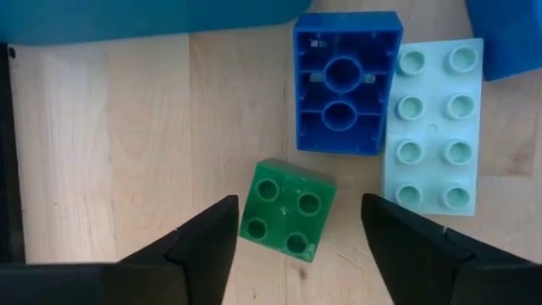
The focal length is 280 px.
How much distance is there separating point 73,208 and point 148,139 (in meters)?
0.06

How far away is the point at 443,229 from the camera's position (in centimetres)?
7.3

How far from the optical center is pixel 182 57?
129mm

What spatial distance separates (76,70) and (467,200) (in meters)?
0.19

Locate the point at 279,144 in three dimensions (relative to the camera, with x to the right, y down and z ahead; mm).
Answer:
(3, -5, 123)

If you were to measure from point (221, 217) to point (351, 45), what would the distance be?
0.07m

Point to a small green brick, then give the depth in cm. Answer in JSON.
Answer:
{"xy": [286, 210], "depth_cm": 10.4}

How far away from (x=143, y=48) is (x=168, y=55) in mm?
14

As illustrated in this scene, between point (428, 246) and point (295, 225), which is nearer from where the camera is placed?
point (428, 246)

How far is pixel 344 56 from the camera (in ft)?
0.29

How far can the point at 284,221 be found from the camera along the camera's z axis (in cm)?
10.4

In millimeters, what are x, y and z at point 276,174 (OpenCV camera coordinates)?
(1, 7, 103)

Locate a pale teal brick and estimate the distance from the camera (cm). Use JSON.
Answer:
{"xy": [434, 127], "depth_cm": 9.8}

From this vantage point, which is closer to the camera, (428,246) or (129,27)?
(428,246)

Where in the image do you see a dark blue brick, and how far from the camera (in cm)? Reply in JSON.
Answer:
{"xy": [347, 82], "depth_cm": 9.3}

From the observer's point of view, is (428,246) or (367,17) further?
(367,17)

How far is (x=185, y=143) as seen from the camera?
0.13 m

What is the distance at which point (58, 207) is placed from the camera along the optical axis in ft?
0.51

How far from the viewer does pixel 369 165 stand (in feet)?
0.38

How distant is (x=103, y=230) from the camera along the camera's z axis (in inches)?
5.86
